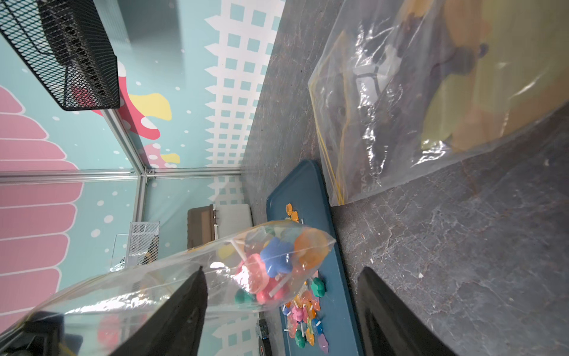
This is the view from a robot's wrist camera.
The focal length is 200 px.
the surface at x=71, y=178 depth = 79 cm
camera-to-surface at x=86, y=218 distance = 75 cm
Distance (the surface at x=86, y=218, the surface at x=71, y=178) = 17 cm
